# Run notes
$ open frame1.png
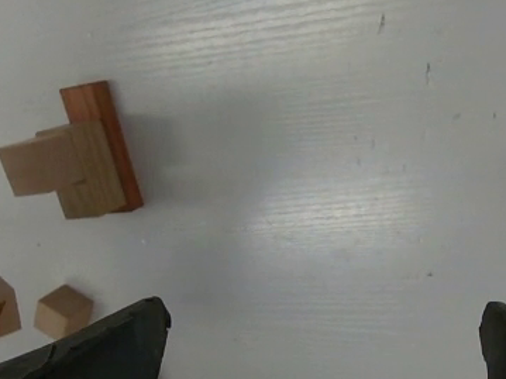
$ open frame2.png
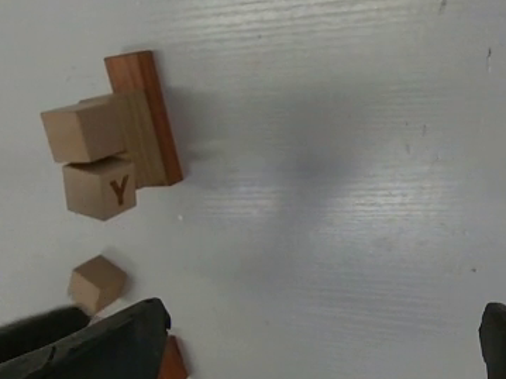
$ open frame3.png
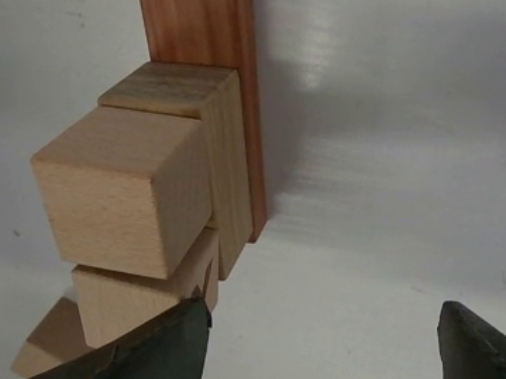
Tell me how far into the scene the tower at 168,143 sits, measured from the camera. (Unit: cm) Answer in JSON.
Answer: {"estimate_cm": 13.7}
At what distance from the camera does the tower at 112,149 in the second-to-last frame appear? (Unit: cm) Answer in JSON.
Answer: {"estimate_cm": 35.6}
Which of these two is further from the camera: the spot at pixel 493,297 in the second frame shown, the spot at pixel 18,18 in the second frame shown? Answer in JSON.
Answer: {"estimate": "spot at pixel 18,18 in the second frame shown"}
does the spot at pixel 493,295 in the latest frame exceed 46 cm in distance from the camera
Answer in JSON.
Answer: {"estimate": false}
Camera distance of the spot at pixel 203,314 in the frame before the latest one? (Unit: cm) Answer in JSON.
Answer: {"estimate_cm": 44.3}
